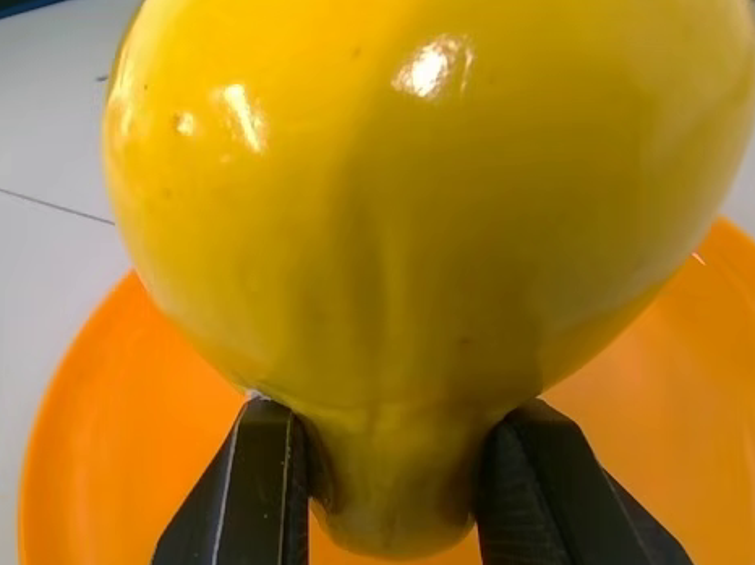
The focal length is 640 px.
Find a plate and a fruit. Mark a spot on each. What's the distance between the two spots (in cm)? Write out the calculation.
Plate: pixel (694, 408), depth ~ 15.6 cm
Fruit: pixel (399, 195), depth ~ 5.3 cm
Gap across the image ~ 9.4 cm
Depth gap = 15.6 - 5.3 = 10.3 cm
Distance = sqrt(gap across the image**2 + depth gap**2) = sqrt(9.4**2 + 10.3**2) = 13.9 cm
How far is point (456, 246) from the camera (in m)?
0.054
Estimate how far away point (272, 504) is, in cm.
6.3
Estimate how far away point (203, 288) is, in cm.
6.3
